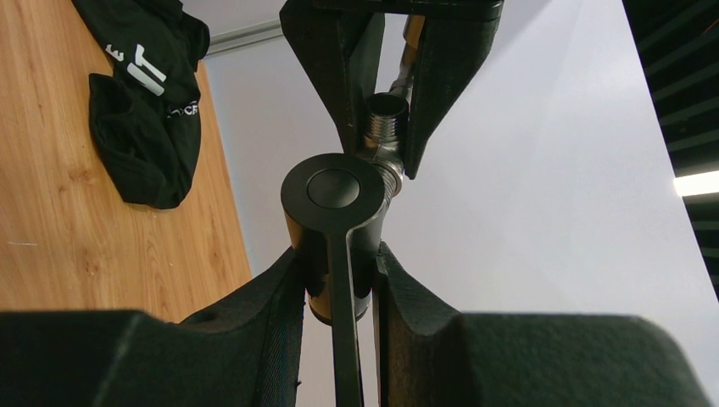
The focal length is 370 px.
Operator: distance from camera to pixel x=46, y=132?
A) 0.106 m
B) 0.323 m
C) 0.185 m
Robot: B)
Operator: Let me know the depth of pixel x=141, y=224.
A) 0.626 m
B) 0.428 m
Robot: B)
Operator: Would pixel x=48, y=147 be more than 0.7 m from the camera in this shot?
A) No
B) Yes
Robot: A)
Operator: Which one is deeper in the image, pixel x=657, y=77 or pixel x=279, y=179?
A) pixel x=279, y=179
B) pixel x=657, y=77
Robot: B)
Operator: Could you estimate how far pixel x=182, y=302 is from the camera?
A) 0.255 m
B) 0.474 m
Robot: B)
